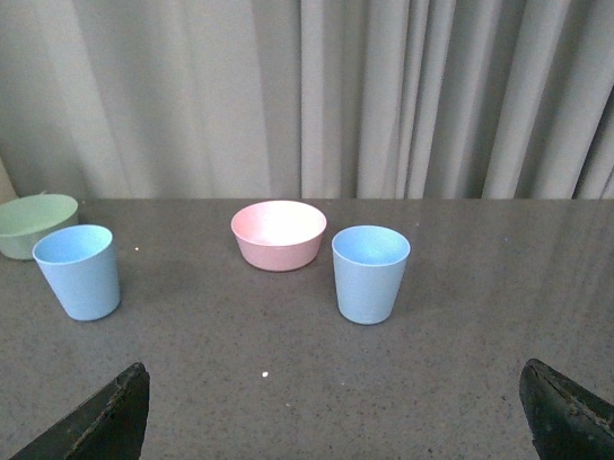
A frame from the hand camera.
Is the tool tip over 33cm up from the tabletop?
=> Nope
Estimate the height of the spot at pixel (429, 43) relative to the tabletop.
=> 23.0cm
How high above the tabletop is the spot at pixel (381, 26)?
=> 24.9cm
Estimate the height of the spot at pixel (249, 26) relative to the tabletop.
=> 25.0cm
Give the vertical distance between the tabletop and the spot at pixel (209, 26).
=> 25.0cm
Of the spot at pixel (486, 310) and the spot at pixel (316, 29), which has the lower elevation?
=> The spot at pixel (486, 310)
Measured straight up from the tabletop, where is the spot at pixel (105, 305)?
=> 1.5cm
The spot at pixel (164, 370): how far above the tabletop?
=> 0.0cm
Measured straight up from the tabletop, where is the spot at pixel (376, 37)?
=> 23.5cm
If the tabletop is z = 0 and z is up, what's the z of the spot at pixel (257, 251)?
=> 2.9cm
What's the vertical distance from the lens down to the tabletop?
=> 30.7cm
